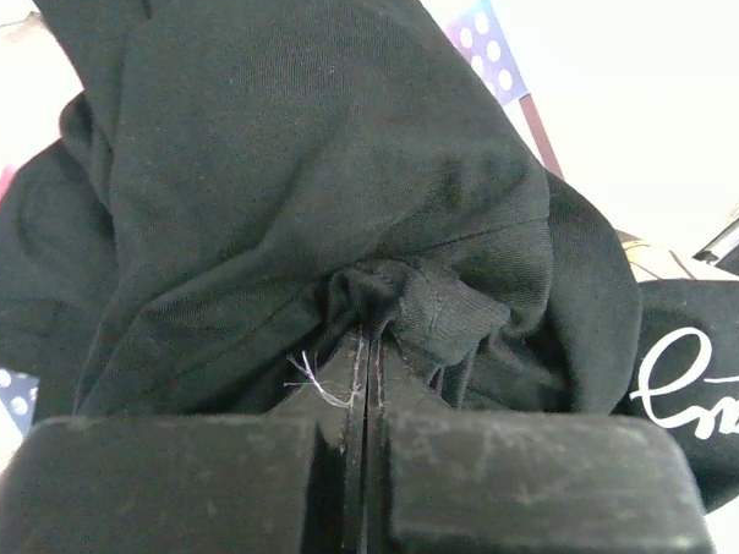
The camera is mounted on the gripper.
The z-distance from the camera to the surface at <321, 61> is 14.4 cm.
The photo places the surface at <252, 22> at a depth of 14.5 cm.
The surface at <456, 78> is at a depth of 15.3 cm.
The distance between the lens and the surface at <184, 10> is 14.9 cm.
